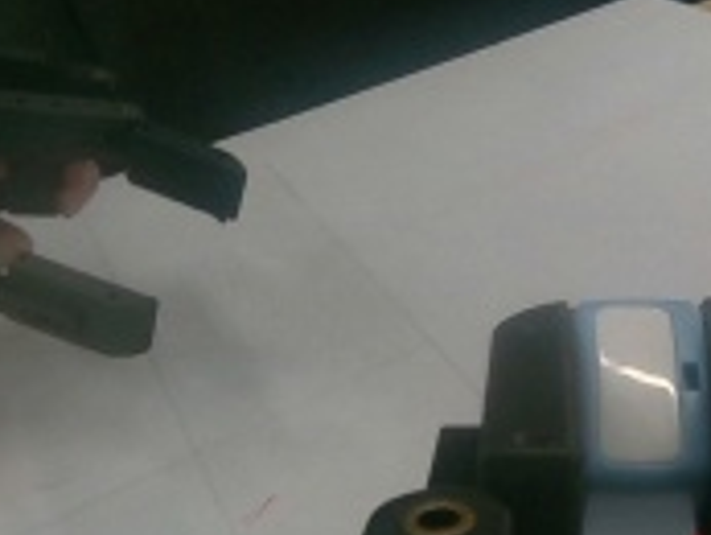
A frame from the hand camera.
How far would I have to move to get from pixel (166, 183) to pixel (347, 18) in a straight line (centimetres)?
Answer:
98.0
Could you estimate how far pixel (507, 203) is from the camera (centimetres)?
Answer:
41.2
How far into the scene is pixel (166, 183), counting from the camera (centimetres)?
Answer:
34.0
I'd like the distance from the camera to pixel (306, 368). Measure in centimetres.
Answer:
34.9
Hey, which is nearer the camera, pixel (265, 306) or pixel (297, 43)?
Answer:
pixel (265, 306)
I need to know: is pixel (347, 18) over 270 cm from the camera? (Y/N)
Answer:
N.
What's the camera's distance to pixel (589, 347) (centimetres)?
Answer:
9.1
